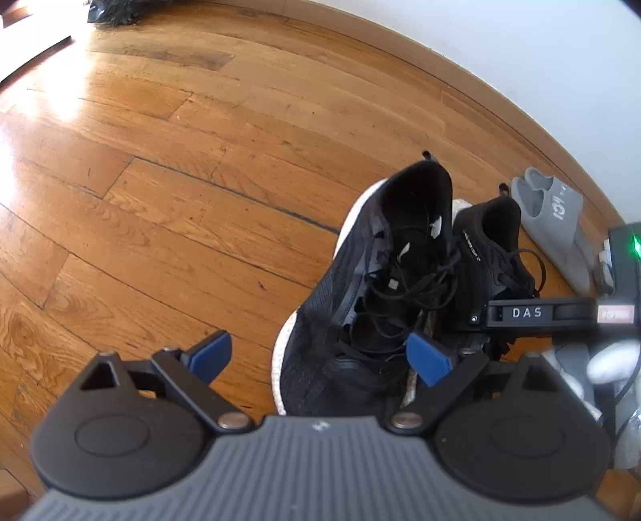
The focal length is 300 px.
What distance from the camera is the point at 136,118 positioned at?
0.937 ft

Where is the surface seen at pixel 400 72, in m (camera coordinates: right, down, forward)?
(0.158, -0.397, 0.499)

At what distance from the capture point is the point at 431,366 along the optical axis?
4.22 inches

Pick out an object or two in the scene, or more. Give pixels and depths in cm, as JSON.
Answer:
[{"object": "wooden floor", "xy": [168, 168], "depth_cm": 27.4}]

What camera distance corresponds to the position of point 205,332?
0.226 meters

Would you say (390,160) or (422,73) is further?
(422,73)

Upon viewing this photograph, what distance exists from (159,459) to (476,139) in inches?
24.07

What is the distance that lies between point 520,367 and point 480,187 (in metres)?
0.415

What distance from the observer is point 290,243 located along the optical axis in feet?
0.913

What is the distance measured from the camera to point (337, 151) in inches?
13.61

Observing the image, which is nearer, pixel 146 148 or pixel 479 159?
pixel 146 148

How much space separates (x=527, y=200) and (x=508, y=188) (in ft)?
0.136

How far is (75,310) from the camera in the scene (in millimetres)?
192

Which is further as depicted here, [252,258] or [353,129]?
[353,129]

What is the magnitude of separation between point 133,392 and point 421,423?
0.074 metres

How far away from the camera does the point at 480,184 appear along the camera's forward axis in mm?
416

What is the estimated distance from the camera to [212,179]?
0.924ft

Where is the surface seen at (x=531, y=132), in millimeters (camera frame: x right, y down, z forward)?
(524, -337, 550)
